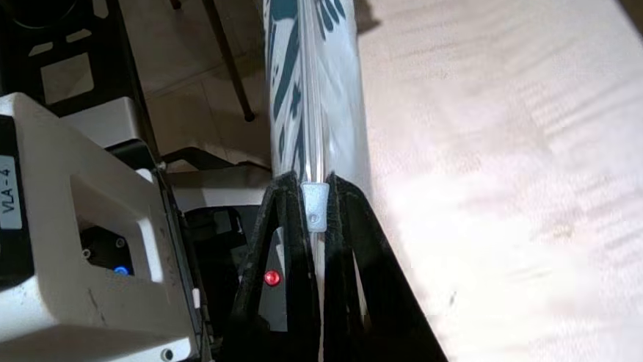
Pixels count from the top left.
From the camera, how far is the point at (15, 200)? roughly 9 inches
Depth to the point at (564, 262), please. roughly 11 inches
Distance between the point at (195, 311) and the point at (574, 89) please roughly 15 inches
